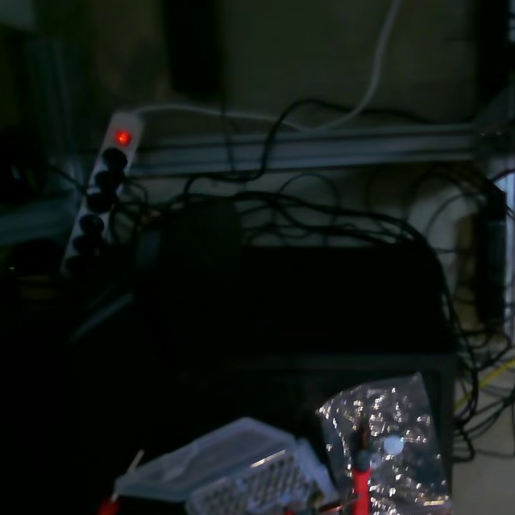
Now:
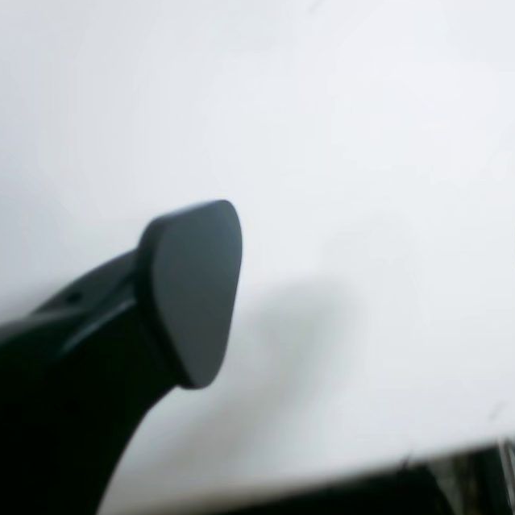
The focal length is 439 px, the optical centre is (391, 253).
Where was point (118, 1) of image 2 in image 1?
out of view
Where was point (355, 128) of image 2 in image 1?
out of view
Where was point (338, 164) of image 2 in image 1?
out of view
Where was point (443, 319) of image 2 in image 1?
out of view
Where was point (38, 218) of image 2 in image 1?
out of view
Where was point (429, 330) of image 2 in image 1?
out of view
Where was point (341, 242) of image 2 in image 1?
out of view
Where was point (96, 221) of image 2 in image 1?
out of view
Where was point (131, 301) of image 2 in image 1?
on the gripper
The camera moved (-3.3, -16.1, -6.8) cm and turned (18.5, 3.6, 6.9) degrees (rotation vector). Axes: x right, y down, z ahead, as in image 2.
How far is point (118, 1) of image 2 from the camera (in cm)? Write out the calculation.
Same point in image 1: out of view, so can't triangulate
Depth ≈ 17.3 cm
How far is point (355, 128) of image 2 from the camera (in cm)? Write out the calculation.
Same point in image 1: out of view, so can't triangulate
Depth ≈ 17.4 cm
